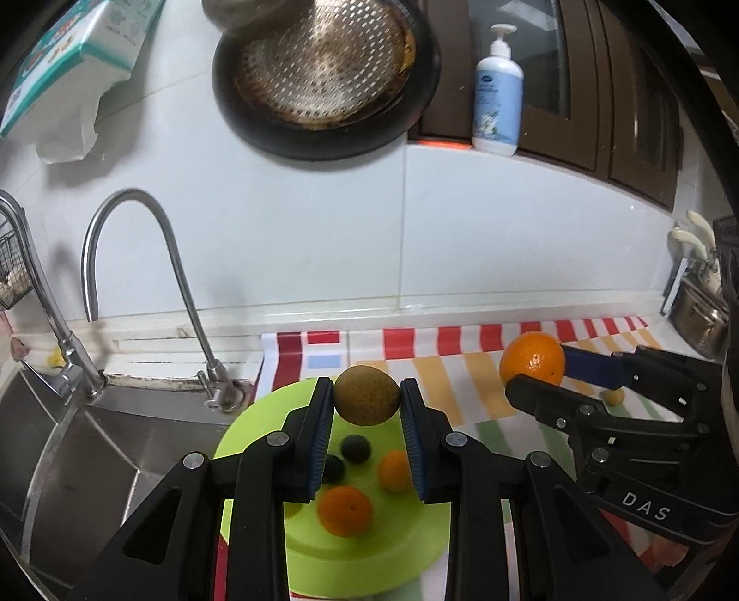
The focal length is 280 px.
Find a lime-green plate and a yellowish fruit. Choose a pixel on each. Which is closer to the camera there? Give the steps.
Lime-green plate: pixel (406, 537), depth ≈ 16.3 cm
Yellowish fruit: pixel (365, 395), depth ≈ 10.4 cm
Depths: 10.4 < 16.3
Closer to the camera: yellowish fruit
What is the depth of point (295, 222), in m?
0.295
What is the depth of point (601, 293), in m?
0.390
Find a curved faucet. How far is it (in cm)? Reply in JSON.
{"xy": [224, 395], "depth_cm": 27.8}
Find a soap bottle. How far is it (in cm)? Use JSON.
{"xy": [491, 130], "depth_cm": 26.0}
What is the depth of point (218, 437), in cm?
26.6
